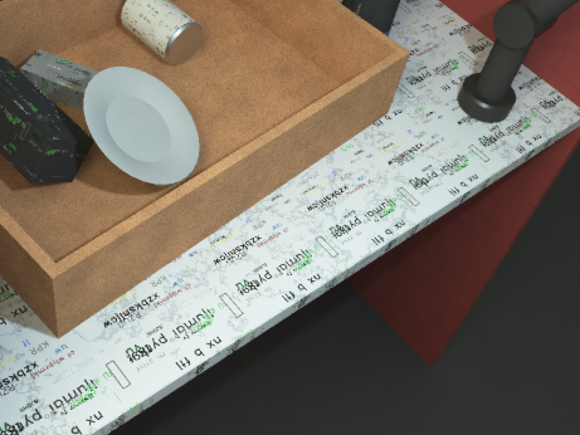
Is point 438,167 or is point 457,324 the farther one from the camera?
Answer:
point 457,324
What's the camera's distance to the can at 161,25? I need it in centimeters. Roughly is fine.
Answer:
114
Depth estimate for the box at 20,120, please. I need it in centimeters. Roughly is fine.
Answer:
95
